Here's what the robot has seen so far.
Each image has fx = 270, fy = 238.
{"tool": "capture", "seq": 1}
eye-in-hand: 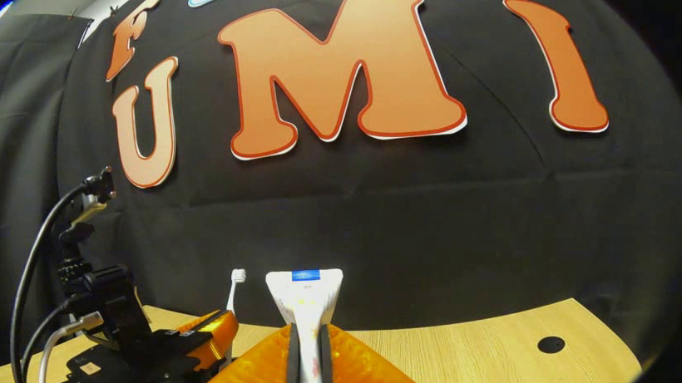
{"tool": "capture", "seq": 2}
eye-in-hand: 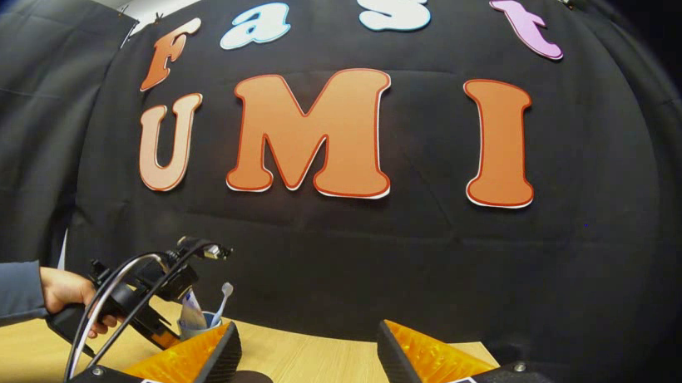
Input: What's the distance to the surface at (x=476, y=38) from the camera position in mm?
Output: 448
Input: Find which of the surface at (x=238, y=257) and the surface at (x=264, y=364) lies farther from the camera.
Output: surface at (x=238, y=257)
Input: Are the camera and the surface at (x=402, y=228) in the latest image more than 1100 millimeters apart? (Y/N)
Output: N
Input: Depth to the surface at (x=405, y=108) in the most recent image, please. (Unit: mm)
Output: 478
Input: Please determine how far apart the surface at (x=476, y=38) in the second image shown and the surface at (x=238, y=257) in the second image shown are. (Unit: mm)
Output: 801
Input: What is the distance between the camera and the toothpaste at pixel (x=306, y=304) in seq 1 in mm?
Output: 134
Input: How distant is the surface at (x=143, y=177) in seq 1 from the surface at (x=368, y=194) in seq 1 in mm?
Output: 480
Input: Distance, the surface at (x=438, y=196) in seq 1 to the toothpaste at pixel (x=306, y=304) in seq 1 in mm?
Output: 271
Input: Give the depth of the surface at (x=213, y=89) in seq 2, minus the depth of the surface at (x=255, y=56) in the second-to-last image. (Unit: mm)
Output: 220
